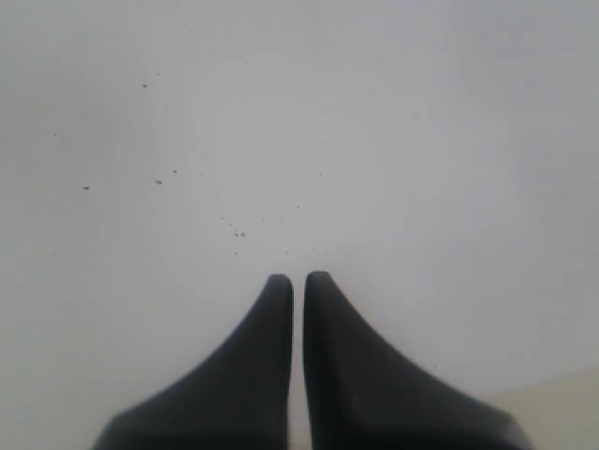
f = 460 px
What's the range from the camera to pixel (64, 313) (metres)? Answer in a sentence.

From the viewpoint of this photo, pixel (64, 313) is 0.634 metres away.

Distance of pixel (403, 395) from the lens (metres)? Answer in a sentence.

Along the camera's viewing axis, pixel (403, 395) is 0.063 metres out.

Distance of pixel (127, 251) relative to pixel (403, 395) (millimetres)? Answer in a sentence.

The Euclidean distance from pixel (403, 395) to pixel (127, 251) measures 642 millimetres.

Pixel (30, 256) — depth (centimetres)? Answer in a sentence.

The range from the camera to pixel (30, 256) is 62.8 centimetres.

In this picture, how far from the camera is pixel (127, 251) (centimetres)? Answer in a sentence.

Measured from the camera, pixel (127, 251) is 65.2 centimetres away.

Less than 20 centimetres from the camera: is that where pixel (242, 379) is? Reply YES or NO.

YES

